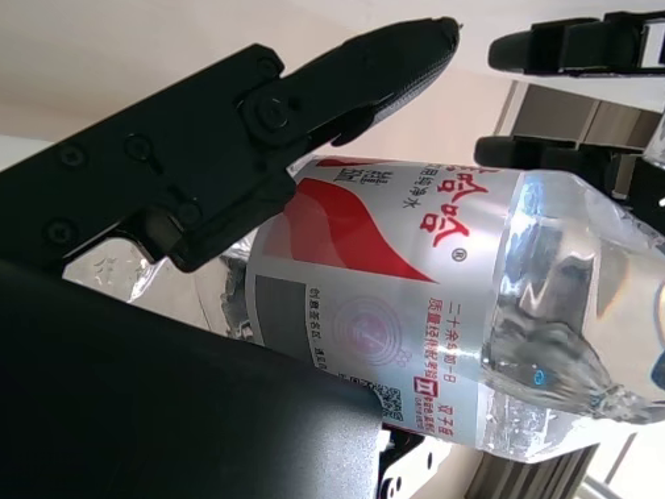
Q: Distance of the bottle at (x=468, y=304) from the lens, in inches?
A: About 3.3 inches.
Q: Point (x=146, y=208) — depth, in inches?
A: About 3.0 inches.
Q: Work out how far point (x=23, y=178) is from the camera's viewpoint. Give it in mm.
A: About 70 millimetres.
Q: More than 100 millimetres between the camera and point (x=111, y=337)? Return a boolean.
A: False
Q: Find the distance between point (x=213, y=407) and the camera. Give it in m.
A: About 0.064 metres.
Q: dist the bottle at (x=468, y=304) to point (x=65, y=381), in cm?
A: About 5.9 centimetres.
